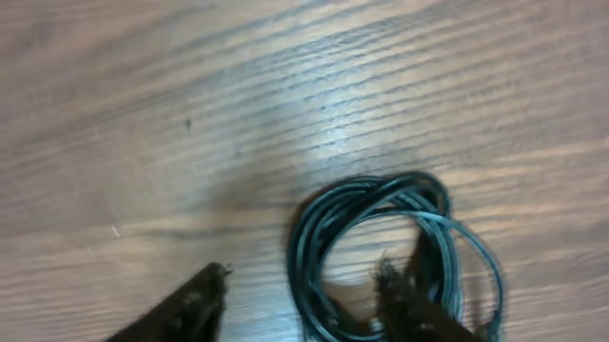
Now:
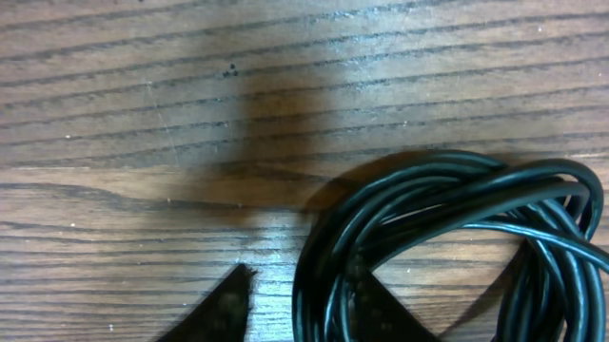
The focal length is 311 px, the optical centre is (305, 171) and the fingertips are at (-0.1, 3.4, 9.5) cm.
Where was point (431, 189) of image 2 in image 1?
[352, 199]
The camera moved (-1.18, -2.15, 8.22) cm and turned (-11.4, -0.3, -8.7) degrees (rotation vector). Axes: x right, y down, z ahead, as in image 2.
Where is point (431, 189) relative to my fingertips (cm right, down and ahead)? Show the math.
Match in image 1: (352, 199)
Lens distortion: small
With the camera's turn undone = (352, 199) rotated by (11.4, 0.3, 8.7) degrees = (354, 144)
Shift in x = 354 − 431 = -77 px
Pixels from centre = 354 − 305 = 49 px
Depth = (focal length × move right − pixels from centre × move ahead) / shift = (311 × (-1.18) − 49 × 8.22) / (-77) = (-366.98 − 402.78) / (-77) = -769.76 / (-77) = 10.0 cm
Right of the camera = (x − centre x) × depth / focal length = (431 − 305) × 10.0 / 311 = 4.1 cm
Down from the camera = (y − centre y) × depth / focal length = (189 − 171) × 10.0 / 311 = 0.6 cm
Offset = (right, down, depth) − fingertips = (4.1, 0.6, 10.0) − (-0.1, 3.4, 9.5) = (4.2, -2.8, 0.5) cm
Between the fingers? no
